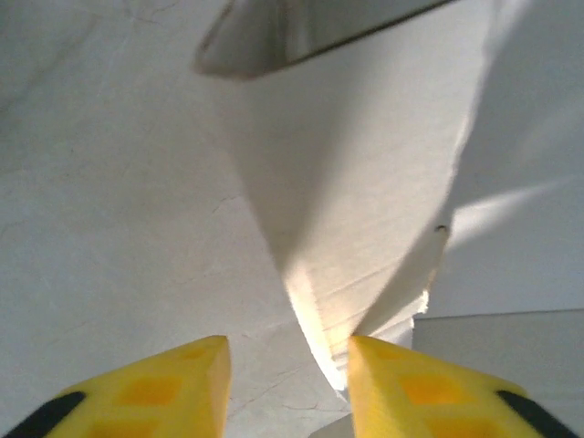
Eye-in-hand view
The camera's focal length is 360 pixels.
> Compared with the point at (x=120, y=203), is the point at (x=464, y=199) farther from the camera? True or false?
true
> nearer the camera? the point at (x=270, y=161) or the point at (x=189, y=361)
the point at (x=189, y=361)
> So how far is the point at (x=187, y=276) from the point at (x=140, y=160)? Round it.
0.05m
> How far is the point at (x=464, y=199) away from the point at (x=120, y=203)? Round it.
0.13m
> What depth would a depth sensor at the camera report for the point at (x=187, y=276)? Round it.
0.13m
